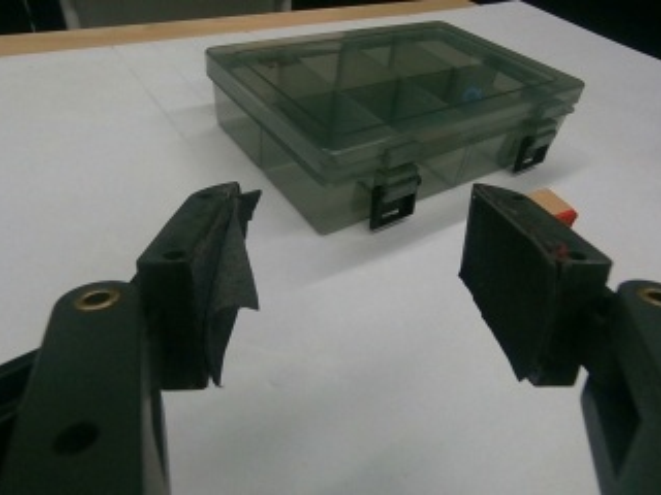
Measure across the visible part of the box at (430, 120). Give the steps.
Physical size ≈ 20.8 cm
Opposite edges: (238, 144), (573, 104)
Size in pixels = √((573 − 238)² + (144 − 104)²) = 337 px
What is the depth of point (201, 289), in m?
0.082
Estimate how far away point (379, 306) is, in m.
0.196
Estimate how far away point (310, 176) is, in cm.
20.3
